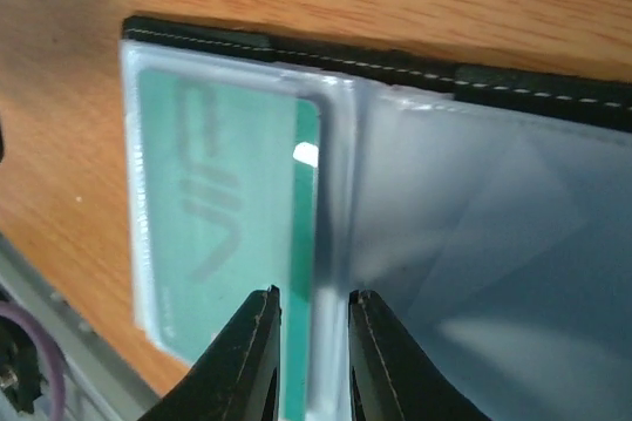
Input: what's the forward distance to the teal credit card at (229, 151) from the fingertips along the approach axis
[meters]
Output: 0.024 m ahead.
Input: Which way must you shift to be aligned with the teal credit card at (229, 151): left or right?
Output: Left, I think.
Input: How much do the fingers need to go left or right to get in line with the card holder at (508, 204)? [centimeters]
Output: Roughly 3.1 cm right for the card holder at (508, 204).
